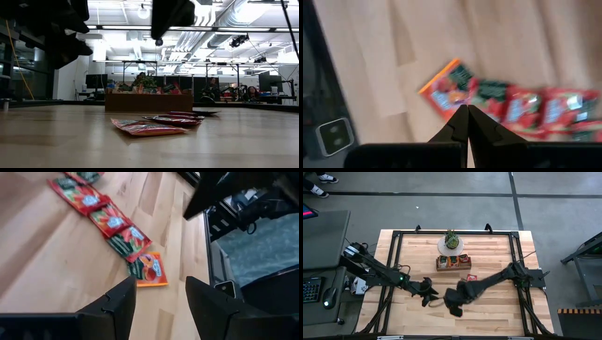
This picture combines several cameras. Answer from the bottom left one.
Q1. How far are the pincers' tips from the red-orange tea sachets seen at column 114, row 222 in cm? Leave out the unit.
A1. 18.4

